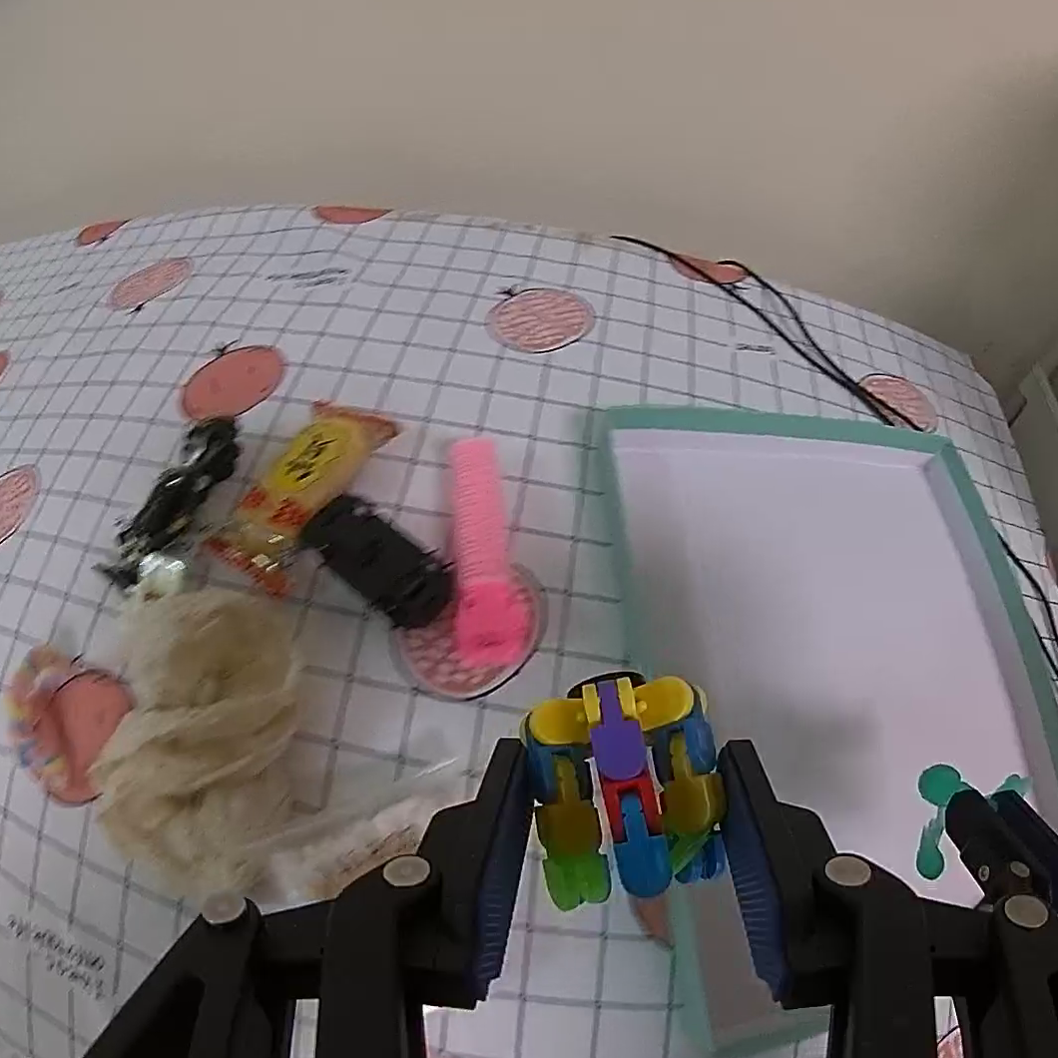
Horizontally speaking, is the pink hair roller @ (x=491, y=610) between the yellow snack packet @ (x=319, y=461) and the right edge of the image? yes
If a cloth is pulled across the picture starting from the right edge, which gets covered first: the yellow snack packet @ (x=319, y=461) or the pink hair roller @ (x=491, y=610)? the pink hair roller
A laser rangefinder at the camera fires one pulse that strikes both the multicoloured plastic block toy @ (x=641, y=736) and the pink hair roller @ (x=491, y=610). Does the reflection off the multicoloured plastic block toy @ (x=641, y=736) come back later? no
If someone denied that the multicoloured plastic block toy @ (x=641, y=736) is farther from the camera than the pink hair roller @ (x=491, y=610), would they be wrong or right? right
